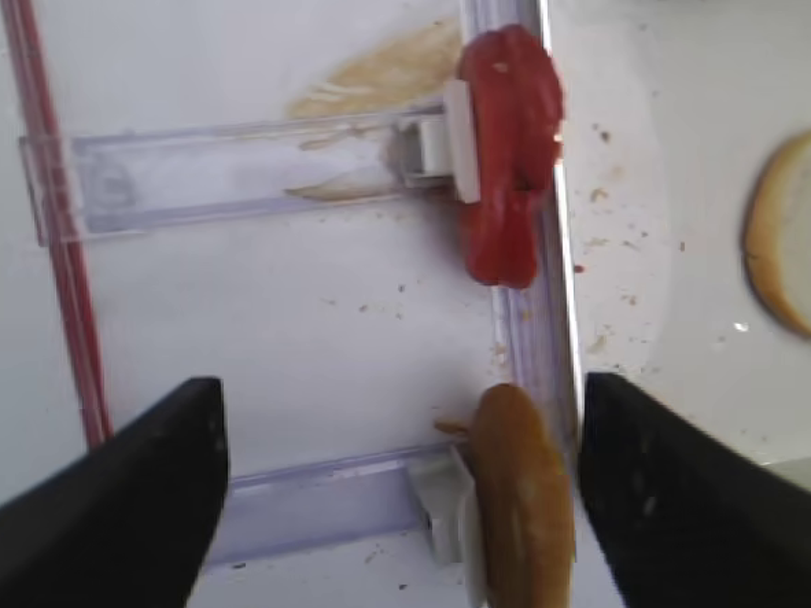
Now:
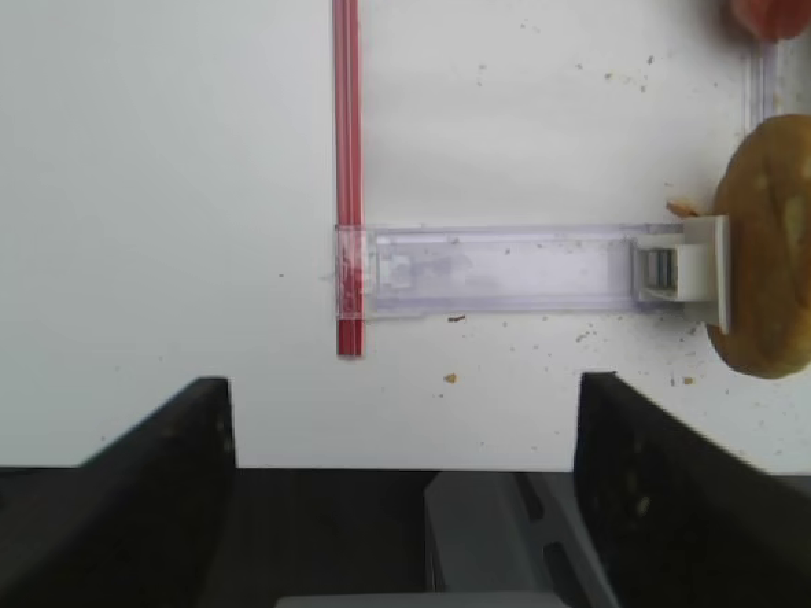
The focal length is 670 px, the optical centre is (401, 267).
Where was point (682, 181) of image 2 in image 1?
[446, 400]
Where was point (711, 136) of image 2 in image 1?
[467, 353]
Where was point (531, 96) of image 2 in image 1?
[286, 338]
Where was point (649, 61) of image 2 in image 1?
[401, 289]
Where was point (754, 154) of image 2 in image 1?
[487, 431]
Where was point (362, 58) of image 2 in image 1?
[94, 321]
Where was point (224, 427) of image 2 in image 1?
on the gripper
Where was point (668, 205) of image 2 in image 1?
[436, 423]
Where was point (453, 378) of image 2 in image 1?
out of view
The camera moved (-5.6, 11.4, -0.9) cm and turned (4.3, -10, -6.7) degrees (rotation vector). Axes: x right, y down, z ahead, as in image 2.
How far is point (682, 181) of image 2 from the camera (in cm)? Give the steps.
Match in image 1: (446, 400)
Lens distortion: small
Corrected for the turn = (446, 400) rotated by (-4.3, 10, 6.7) degrees = (548, 469)
Disparity in y = 469 - 181 = 288 px
Pixels from centre = 469 - 267 = 202 px
Depth = (focal length × move down - pixels from centre × move ahead) / disparity = (670 × 11.4 - 202 × (-0.9)) / 288 = (7638 - (-181.8)) / 288 = 7819.8 / 288 = 27.2 cm
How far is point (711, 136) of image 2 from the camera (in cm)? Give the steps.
Match in image 1: (467, 353)
Lens distortion: small
Corrected for the turn = (467, 353) rotated by (-4.3, 10, 6.7) degrees = (576, 423)
Disparity in y = 423 - 136 = 287 px
Pixels from centre = 423 - 267 = 156 px
Depth = (focal length × move down - pixels from centre × move ahead) / disparity = (670 × 11.4 - 156 × (-0.9)) / 287 = (7638 - (-140.4)) / 287 = 7778.4 / 287 = 27.1 cm
